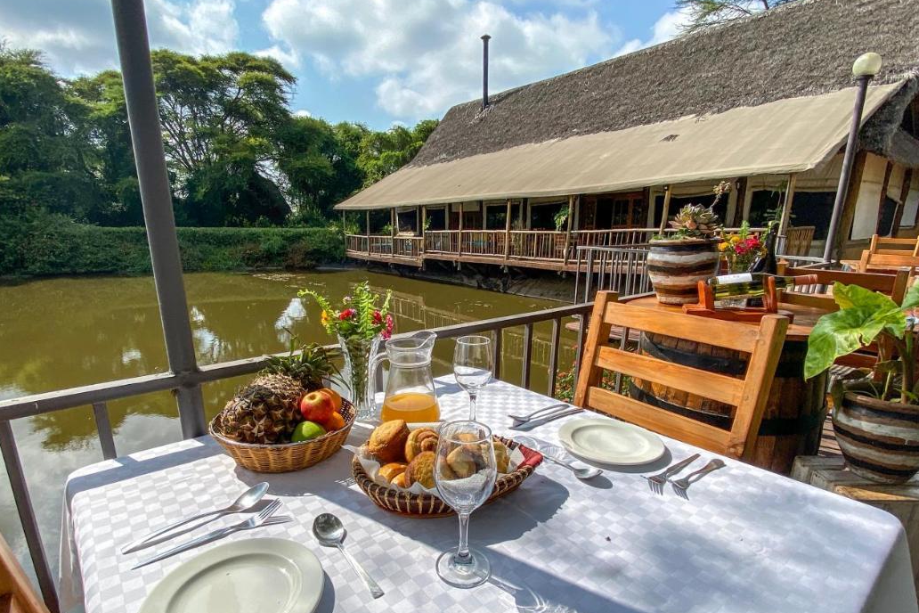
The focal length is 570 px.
- The length of the wine glass located at [464, 493] is what in inches?
= 6.6
- Which is farther away in this picture, the wine glass located at [464, 493] or the spoon located at [231, 508]?
= spoon
- How far does the wine glass located at [464, 493] sit from the spoon located at [231, 508] in inches?
= 12.6
